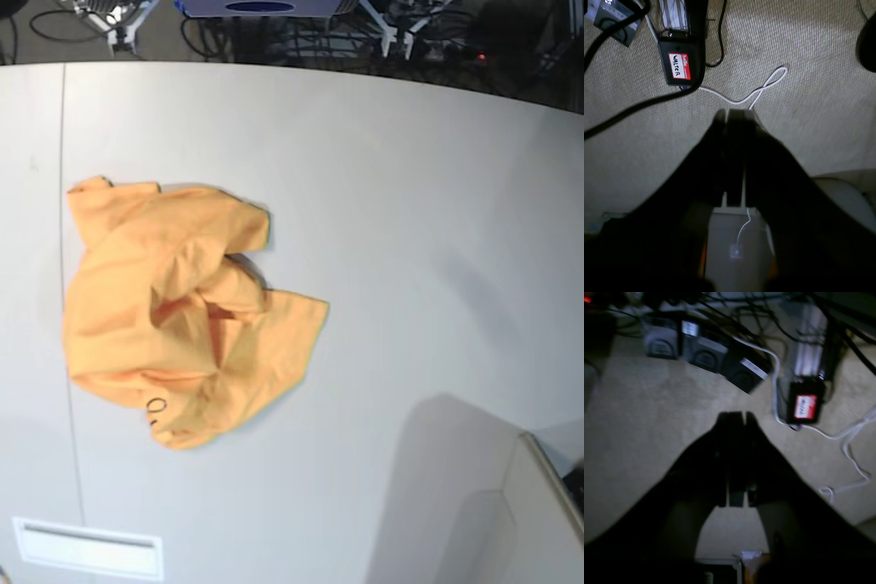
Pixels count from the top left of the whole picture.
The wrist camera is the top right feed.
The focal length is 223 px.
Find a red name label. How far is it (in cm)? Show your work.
Location: (680, 65)
Edges: (677, 53), (681, 79)
Span in pixels = √((681 − 677)² + (79 − 53)²) = 26 px
Actual span ≈ 6.9 cm
Distance = focal length × actual span ÷ span in pixels = 223 × 6.9 ÷ 26 = 59.2 cm
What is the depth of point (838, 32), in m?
0.62
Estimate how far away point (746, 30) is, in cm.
61.3
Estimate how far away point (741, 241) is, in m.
1.70
